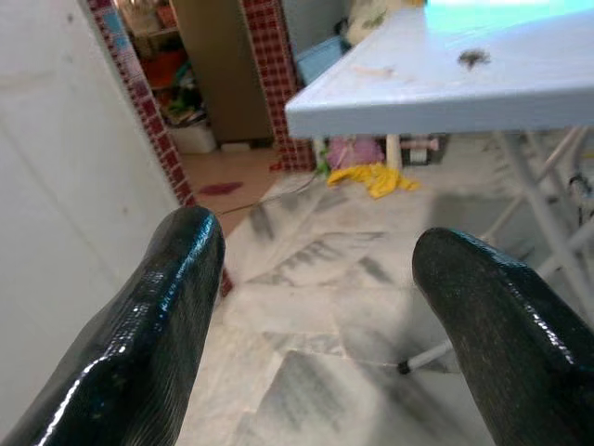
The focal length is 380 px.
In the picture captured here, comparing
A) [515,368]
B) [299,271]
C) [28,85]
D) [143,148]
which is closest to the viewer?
[515,368]

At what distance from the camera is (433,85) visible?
441 mm

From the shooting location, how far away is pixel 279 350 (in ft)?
3.481

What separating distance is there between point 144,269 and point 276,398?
976 millimetres

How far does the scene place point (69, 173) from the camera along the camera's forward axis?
0.825 m

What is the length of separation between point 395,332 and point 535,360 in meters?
1.030

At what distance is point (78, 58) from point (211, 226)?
94.2 cm

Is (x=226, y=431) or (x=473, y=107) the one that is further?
(x=226, y=431)

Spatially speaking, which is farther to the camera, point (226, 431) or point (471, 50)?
point (226, 431)

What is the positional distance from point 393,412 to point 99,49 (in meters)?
1.065

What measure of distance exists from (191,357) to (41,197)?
881 millimetres

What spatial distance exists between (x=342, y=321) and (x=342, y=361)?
0.136m

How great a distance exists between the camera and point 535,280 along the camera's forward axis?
7.0cm

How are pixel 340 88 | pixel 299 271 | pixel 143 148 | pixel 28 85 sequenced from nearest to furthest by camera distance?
pixel 340 88
pixel 28 85
pixel 143 148
pixel 299 271

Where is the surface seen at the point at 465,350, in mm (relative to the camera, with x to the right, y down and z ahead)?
(36, 28, 82)

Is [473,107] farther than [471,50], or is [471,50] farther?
[471,50]

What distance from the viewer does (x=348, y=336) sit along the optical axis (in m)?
1.051

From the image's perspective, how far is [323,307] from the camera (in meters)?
1.157

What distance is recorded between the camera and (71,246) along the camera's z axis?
2.742 ft

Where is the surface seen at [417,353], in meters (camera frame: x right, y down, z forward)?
(0.298, 0.333, 0.964)

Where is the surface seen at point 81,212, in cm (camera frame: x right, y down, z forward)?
(-49.3, -2.3, 85.0)

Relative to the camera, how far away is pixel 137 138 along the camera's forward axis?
0.956 meters

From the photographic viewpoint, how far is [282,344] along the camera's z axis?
107.8 centimetres
